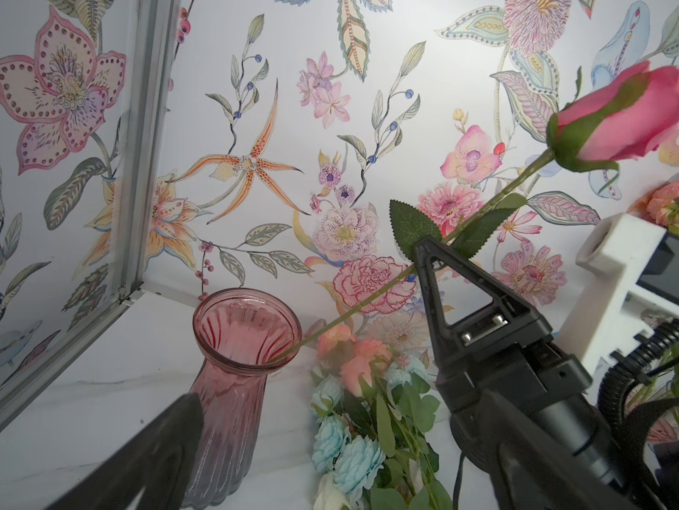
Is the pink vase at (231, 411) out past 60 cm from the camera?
no

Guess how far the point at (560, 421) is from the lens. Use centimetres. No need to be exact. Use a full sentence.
The point at (560, 421) is at a depth of 15 cm.

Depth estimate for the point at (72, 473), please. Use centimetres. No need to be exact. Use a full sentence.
The z-distance from the camera to the point at (72, 473) is 30 cm.

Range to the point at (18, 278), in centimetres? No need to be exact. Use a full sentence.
From the viewpoint of this photo, the point at (18, 278) is 35 cm away.

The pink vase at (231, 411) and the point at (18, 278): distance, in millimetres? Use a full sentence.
Measured in 3D, the distance from the pink vase at (231, 411) to the point at (18, 278) is 312 mm.

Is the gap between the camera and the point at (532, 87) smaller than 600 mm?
yes

